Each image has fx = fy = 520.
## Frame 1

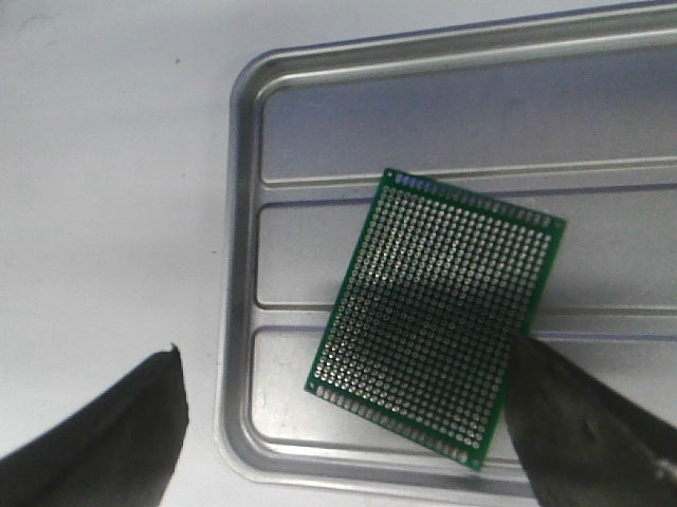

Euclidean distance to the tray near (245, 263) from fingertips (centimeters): 8.4
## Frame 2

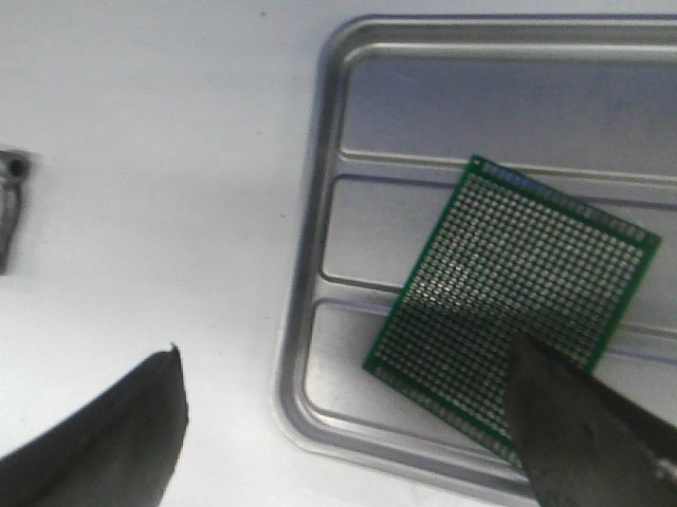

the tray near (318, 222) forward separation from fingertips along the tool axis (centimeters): 7.9
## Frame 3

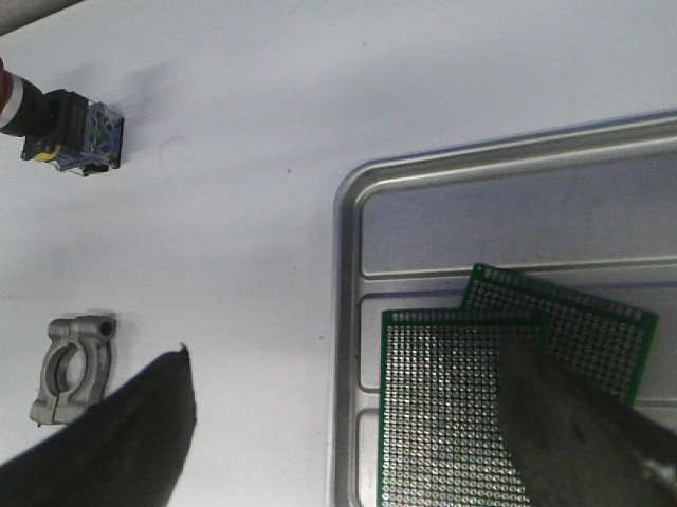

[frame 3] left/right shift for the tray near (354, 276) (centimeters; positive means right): +0.4
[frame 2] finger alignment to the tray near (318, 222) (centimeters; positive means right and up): [-1.0, +1.2]
